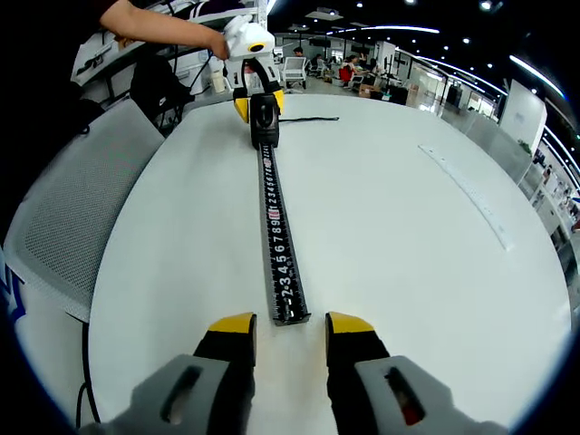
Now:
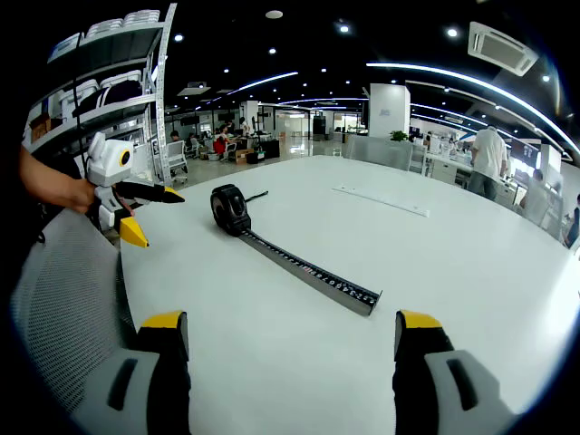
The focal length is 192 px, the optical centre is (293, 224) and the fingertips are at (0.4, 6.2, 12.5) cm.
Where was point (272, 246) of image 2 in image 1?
[273, 171]
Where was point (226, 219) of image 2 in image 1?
[253, 128]
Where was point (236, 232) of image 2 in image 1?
[258, 144]
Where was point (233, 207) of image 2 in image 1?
[257, 115]
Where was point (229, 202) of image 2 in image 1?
[255, 109]
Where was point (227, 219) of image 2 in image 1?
[254, 128]
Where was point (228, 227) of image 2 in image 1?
[253, 137]
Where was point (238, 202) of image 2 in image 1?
[263, 111]
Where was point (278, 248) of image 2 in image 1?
[278, 176]
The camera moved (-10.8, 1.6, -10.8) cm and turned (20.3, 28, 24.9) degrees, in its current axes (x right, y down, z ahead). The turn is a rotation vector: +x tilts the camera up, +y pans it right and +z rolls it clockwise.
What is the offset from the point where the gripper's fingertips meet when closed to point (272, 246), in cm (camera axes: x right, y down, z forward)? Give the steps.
Same point in image 1: (273, 171)
Lens distortion: small
Without the rotation = (273, 171) rotated by (-20.3, -28, -24.9) degrees = (158, 275)
Parallax in x = 158 - 272 = -114 px
Pixels from centre = 158 - 293 = -135 px
Depth = (focal length · move right - pixels from centre · move ahead) / parallax = (192 · (-10.8) - (-135) · (-10.8)) / (-114) = (-2073.6 - 1458) / (-114) = -3531.6 / (-114) = 31.0 cm
Right of the camera = (x - centre x) · depth / focal length = (272 - 293) · 31.0 / 192 = -3.4 cm
Down from the camera = (y - centre y) · depth / focal length = (246 - 224) · 31.0 / 192 = 3.6 cm
Offset = (right, down, depth) - fingertips = (-3.4, 3.6, 31.0) - (0.4, 6.2, 12.5) = (-3.8, -2.6, 18.5) cm
Between the fingers? no
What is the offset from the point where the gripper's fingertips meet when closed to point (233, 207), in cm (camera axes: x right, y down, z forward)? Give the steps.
Same point in image 1: (257, 115)
Lens distortion: large, but it has little effect on this depth
Without the rotation = (257, 115) rotated by (-20.3, -28, -24.9) degrees = (115, 224)
Parallax in x = 115 - 233 = -118 px
Pixels from centre = 115 - 293 = -178 px
Depth = (focal length · move right - pixels from centre · move ahead) / parallax = (192 · (-10.8) - (-178) · (-10.8)) / (-118) = (-2073.6 - 1922.4) / (-118) = -3996 / (-118) = 33.9 cm
Right of the camera ≈ -11.0 cm
Down from the camera ≈ -3.2 cm
Offset = (right, down, depth) - fingertips = (-11.0, -3.2, 33.9) - (0.4, 6.2, 12.5) = (-11.4, -9.4, 21.4) cm
Between the fingers? no
